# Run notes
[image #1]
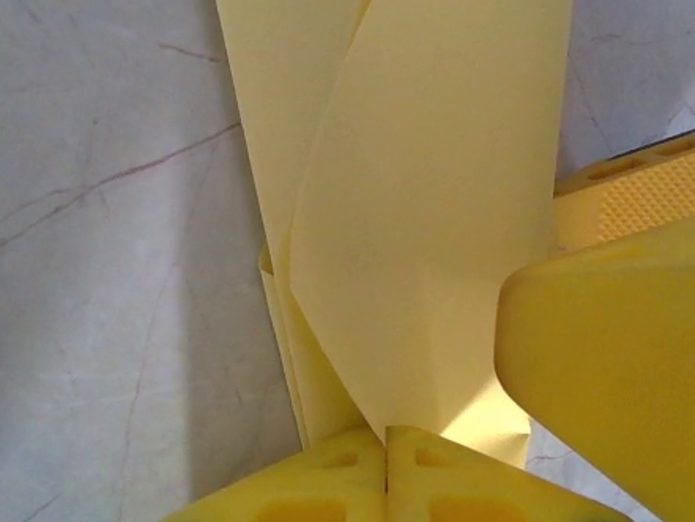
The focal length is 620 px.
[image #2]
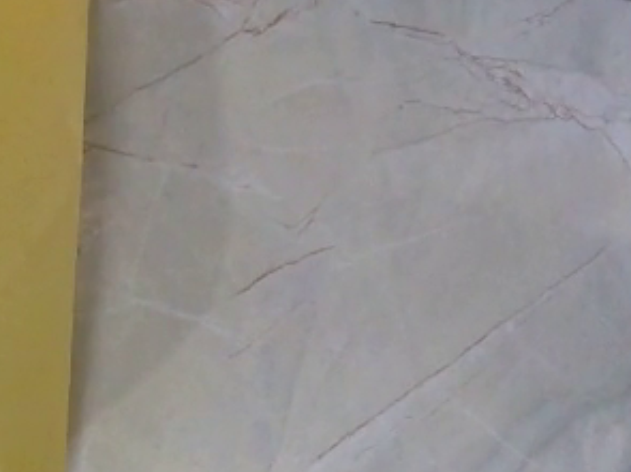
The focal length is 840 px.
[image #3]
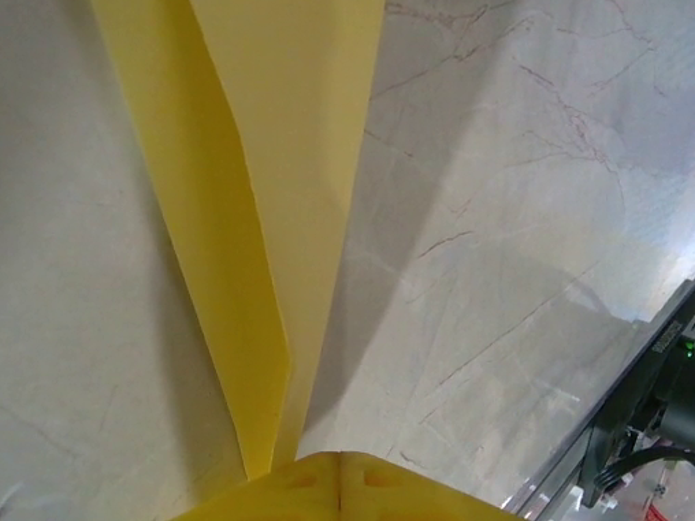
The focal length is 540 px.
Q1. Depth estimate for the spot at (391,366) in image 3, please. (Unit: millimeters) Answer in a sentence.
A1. Its depth is about 108 mm.

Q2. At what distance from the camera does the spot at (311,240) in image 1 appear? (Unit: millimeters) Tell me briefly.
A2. 79 mm or so.

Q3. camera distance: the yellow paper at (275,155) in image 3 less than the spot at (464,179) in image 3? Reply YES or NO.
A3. YES

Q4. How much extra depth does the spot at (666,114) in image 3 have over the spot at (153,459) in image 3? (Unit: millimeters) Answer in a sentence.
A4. I'd say 126 mm.

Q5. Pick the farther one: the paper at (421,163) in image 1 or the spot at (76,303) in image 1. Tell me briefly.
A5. The paper at (421,163) in image 1.

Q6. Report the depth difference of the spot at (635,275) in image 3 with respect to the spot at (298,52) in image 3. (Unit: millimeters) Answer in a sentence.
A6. The spot at (635,275) in image 3 sits 177 mm further back.

